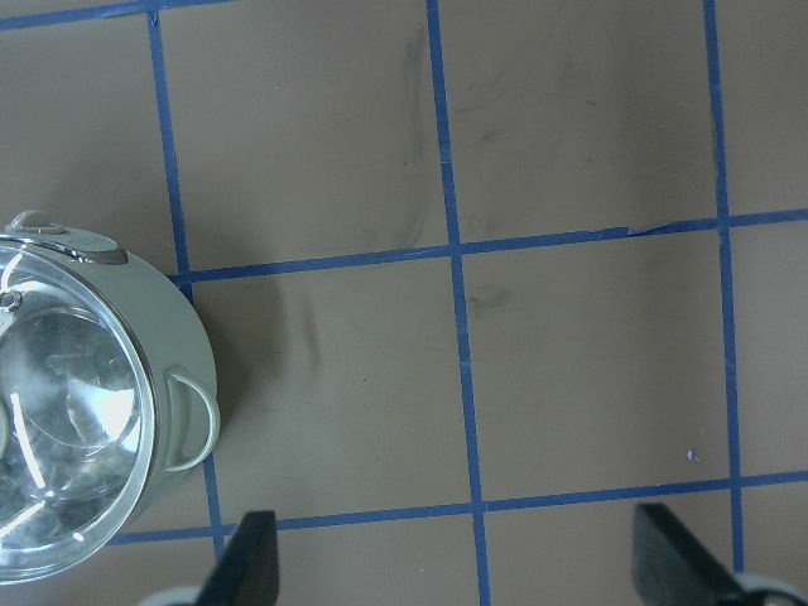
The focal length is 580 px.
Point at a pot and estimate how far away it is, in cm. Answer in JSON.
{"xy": [110, 410], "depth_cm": 48.7}
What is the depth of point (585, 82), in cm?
50.5
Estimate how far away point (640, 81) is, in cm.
50.4
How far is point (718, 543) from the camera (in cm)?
54.1
